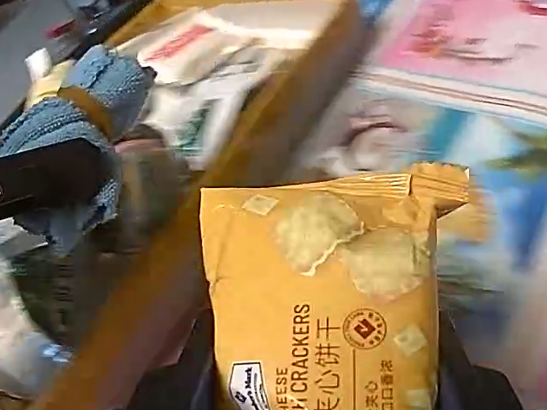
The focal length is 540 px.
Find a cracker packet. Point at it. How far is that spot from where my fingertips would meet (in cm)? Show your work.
Where the fingertips would meet: at (328, 332), depth ≈ 12.9 cm
Cracker packet: at (321, 326), depth ≈ 9.9 cm
Forward = object depth - fingertip depth = 9.9 - 12.9 = -3.0 cm
Right of the fingertips ≈ -0.2 cm
Down from the fingertips ≈ -1.0 cm
Distance = √(forward² + right² + down²) = √((-3.0)² + (-0.2)² + (-1.0)²) = 3.2 cm
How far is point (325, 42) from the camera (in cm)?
28.0
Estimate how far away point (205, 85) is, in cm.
28.7
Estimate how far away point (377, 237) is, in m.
0.108
